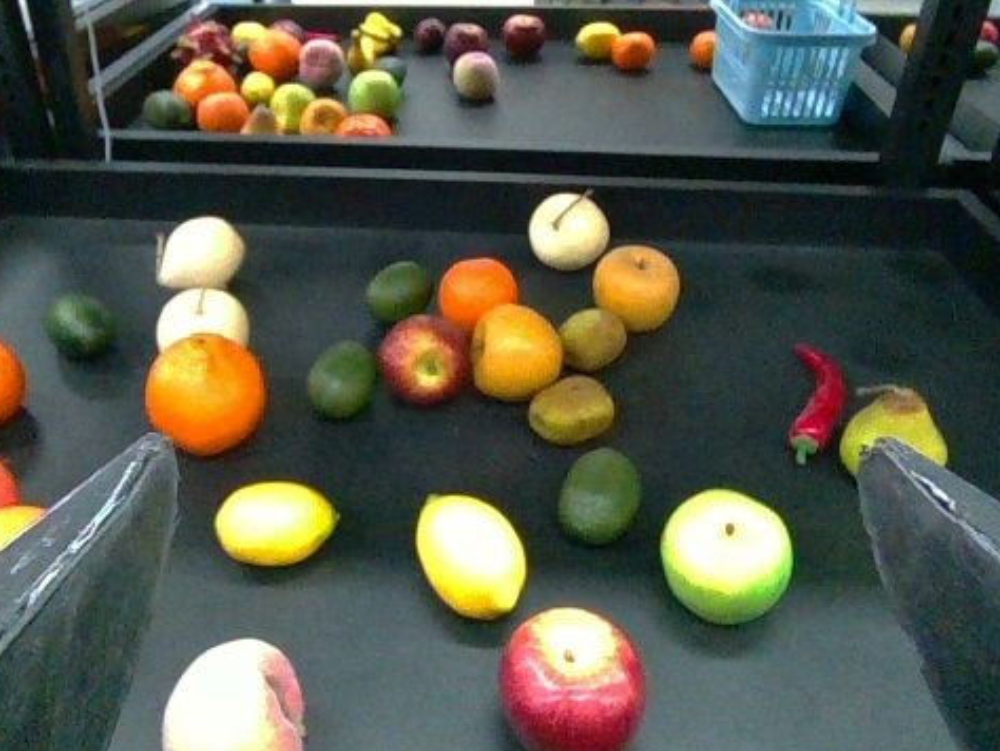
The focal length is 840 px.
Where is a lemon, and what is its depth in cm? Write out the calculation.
Position in the image: (471, 555)
Endpoints: (470, 496), (470, 619)
Size in the image = 619 - 496 = 123 px
Actual size ≈ 7.8 cm
Distance from the camera = focal length × actual size / size in the image = 840 × 7.8 / 123 = 53.3 cm
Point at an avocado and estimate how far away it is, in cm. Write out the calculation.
Position in the image: (598, 496)
Endpoints: (585, 542), (616, 450)
Size in the image = √((616 - 585)² + (542 - 450)²) = 97 px
Actual size ≈ 7.3 cm
Distance from the camera = focal length × actual size / size in the image = 840 × 7.3 / 97 = 63.2 cm
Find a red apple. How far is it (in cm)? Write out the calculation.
Position in the image: (422, 359)
Endpoints: (405, 319), (445, 399)
Size in the image = √((445 - 405)² + (399 - 319)²) = 89 px
Actual size ≈ 7.8 cm
Distance from the camera = focal length × actual size / size in the image = 840 × 7.8 / 89 = 73.6 cm
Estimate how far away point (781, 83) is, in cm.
141.0
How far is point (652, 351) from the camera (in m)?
0.822
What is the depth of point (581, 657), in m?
0.460
